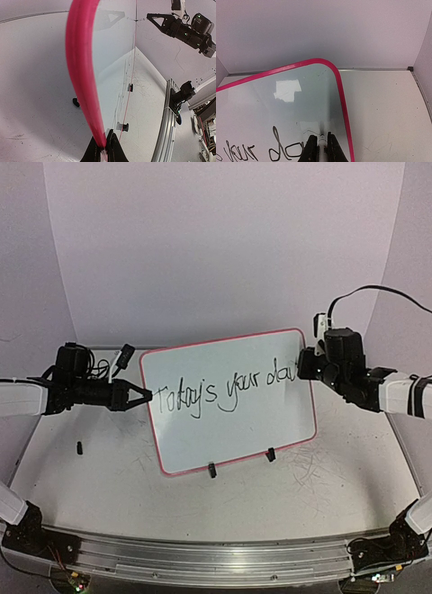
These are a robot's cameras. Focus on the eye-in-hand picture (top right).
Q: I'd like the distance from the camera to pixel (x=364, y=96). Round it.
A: The camera is 38 centimetres from pixel (x=364, y=96).
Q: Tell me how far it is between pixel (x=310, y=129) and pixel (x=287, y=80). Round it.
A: Approximately 6 centimetres.
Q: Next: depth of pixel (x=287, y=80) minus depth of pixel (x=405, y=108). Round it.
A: Estimated -19 centimetres.
